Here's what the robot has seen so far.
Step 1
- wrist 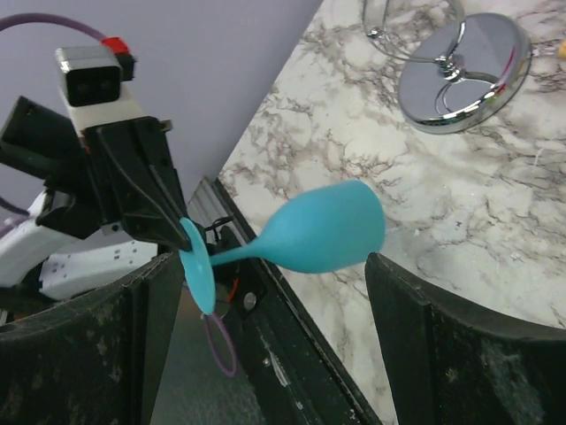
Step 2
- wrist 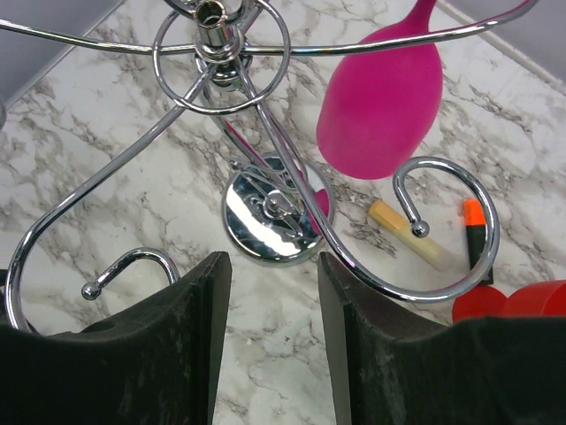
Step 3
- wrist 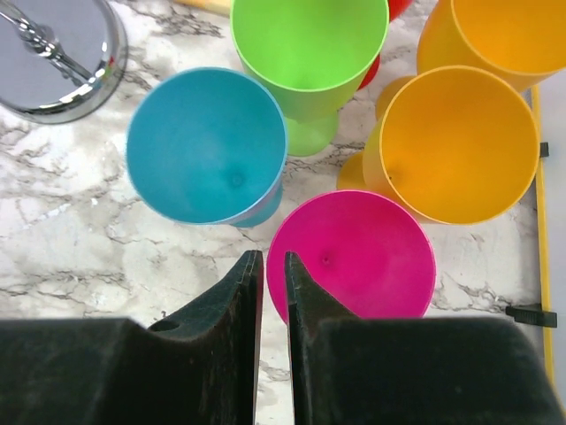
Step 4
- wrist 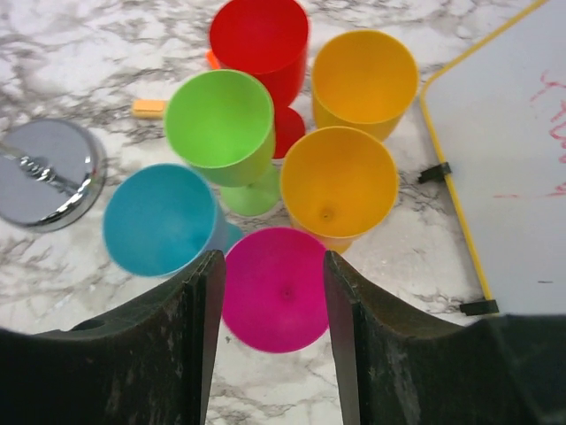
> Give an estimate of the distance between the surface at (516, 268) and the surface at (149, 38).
Roughly 53.6 cm
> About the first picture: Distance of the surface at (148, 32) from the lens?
Roughly 63.0 cm
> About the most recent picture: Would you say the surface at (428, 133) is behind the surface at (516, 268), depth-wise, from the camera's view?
Yes
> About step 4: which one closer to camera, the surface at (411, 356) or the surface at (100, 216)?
The surface at (411, 356)
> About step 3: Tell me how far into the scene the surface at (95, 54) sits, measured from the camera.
Roughly 33.2 cm
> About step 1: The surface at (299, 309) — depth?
Roughly 49.3 cm
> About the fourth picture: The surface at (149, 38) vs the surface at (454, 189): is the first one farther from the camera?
Yes
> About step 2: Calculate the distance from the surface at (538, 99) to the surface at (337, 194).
Roughly 31.0 cm
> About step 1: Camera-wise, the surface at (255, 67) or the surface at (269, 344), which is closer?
The surface at (269, 344)
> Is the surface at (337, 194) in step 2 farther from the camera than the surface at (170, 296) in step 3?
Yes
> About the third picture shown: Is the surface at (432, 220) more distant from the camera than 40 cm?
No
